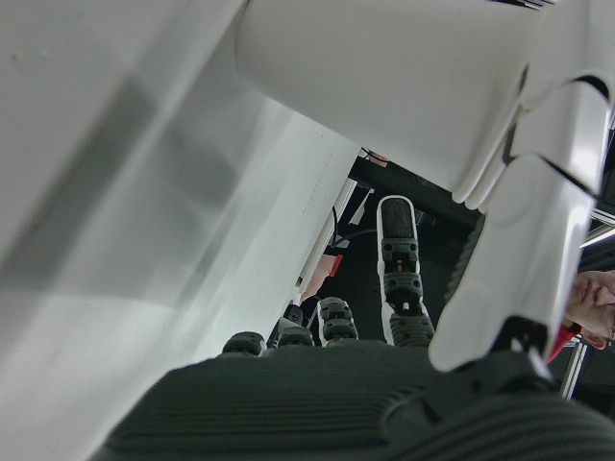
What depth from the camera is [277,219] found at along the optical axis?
1.111 ft

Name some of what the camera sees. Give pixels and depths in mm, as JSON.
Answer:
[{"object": "paper cup", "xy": [384, 67], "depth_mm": 150}]

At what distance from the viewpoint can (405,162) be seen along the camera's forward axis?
17.7cm

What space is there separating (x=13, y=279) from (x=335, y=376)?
9.3cm

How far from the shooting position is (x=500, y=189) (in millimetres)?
86

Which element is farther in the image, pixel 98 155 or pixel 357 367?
pixel 98 155

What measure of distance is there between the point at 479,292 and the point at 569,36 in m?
0.053

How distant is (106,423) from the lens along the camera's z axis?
0.210 meters

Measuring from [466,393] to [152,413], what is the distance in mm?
59

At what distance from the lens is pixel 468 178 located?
0.161 metres

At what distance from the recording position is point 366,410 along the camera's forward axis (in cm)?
8.3

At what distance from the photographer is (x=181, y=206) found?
192mm

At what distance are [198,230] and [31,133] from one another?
11.3cm

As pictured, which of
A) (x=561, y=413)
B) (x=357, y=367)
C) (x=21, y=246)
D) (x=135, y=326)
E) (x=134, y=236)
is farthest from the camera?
(x=135, y=326)

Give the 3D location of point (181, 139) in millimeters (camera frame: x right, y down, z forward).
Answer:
(-49, -36, 170)

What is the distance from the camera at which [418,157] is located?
167mm

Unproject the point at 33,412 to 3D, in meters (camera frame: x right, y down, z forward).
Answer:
(-0.096, 0.062, 0.154)

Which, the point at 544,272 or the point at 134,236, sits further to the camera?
the point at 134,236
